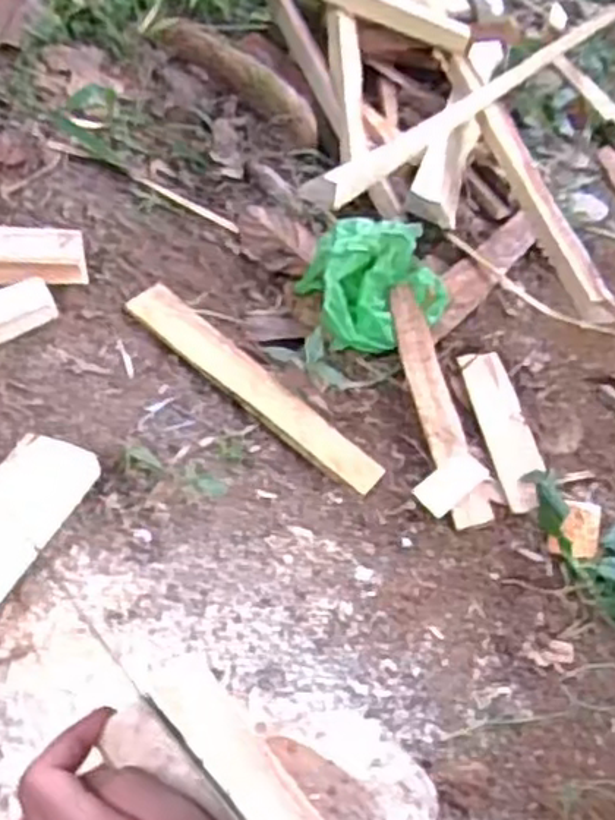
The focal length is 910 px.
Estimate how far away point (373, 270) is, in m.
0.957
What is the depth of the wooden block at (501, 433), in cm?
95.2
